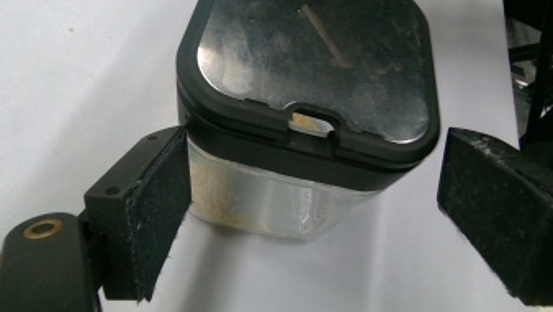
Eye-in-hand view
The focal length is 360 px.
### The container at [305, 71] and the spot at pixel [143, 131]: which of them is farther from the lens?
spot at pixel [143, 131]

